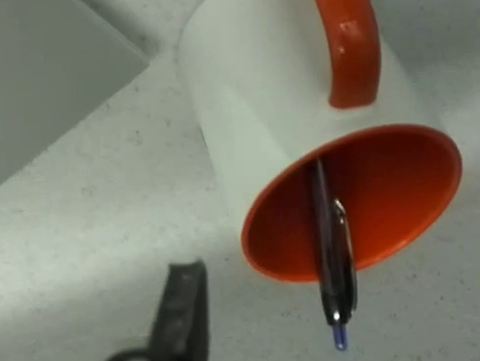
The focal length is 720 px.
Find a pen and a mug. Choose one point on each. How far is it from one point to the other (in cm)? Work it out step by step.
Pen: at (336, 269), depth ≈ 27.4 cm
Mug: at (261, 70), depth ≈ 25.2 cm
Difference across the image ≈ 7.7 cm
Depth difference = 27.4 - 25.2 = 2.2 cm
Straight-line distance = √(difference across the image² + depth difference²) = √(7.7² + 2.2²) = 8.0 cm
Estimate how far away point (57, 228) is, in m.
0.370
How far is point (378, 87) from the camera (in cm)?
23.6
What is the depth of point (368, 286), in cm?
44.7
